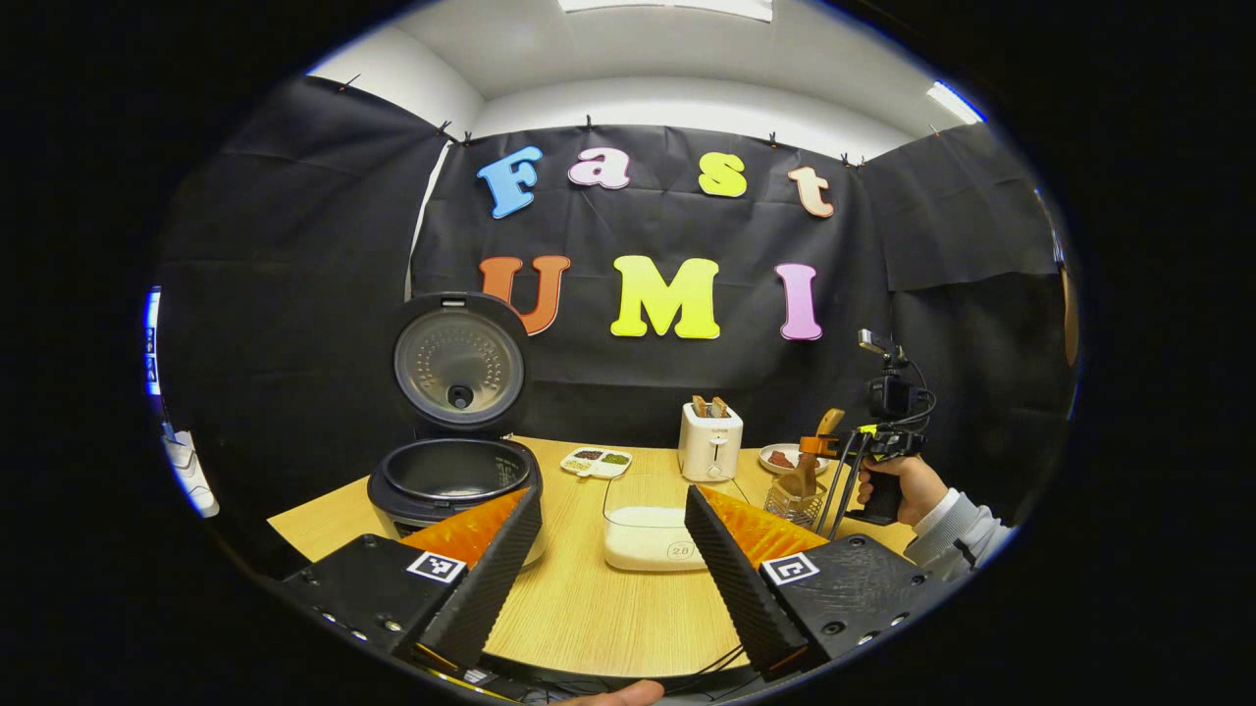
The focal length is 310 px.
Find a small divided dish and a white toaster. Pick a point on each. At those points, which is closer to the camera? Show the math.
Small divided dish: at (595, 462), depth ≈ 67.9 cm
White toaster: at (708, 449), depth ≈ 56.4 cm
Comparison: 56.4 < 67.9
Closer: white toaster
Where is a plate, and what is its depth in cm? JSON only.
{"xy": [787, 449], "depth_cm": 70.2}
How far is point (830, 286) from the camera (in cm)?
86.3
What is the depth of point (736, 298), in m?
0.90
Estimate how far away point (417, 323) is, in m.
0.35
